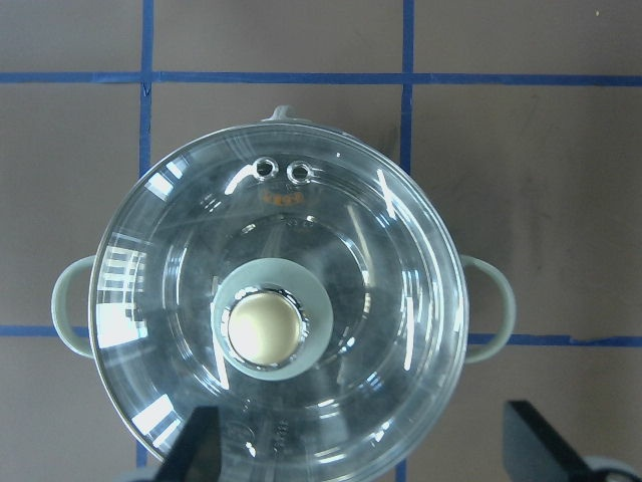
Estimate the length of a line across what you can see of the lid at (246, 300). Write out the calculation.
Real size ≈ 23.9 cm
Endpoints: (91, 302), (465, 298)
Size in the image = sqrt((465 - 91)^2 + (302 - 298)^2) = 374 px
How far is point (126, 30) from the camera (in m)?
0.43
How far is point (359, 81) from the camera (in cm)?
42.7
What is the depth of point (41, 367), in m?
0.44
